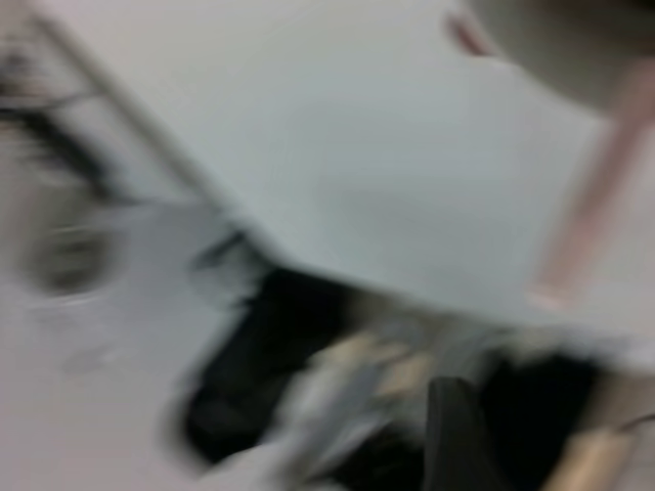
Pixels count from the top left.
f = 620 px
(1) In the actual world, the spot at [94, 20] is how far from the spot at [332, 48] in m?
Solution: about 0.336 metres
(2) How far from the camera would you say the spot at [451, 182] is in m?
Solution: about 0.418 metres
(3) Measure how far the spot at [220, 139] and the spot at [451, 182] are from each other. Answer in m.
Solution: about 0.303 metres
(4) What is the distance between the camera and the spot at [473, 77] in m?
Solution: about 0.325 metres
